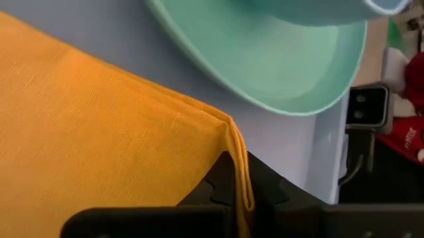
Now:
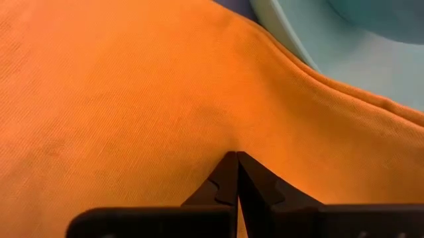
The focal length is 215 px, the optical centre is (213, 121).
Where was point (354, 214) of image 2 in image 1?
on the gripper
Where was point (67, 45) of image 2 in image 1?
out of view
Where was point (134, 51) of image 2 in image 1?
out of view
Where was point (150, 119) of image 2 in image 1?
out of view
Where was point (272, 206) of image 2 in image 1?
on the gripper
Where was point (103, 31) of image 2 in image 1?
out of view
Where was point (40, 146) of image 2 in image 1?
out of view
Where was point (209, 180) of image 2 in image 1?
on the gripper
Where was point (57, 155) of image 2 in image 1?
out of view
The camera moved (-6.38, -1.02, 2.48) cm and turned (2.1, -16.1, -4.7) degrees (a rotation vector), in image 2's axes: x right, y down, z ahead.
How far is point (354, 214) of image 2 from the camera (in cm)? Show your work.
Match in image 1: it moves with the camera, so can't triangulate
Estimated depth ≈ 3.5 cm
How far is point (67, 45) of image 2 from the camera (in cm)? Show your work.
Match in image 1: out of view, so can't triangulate
Estimated depth ≈ 10.4 cm
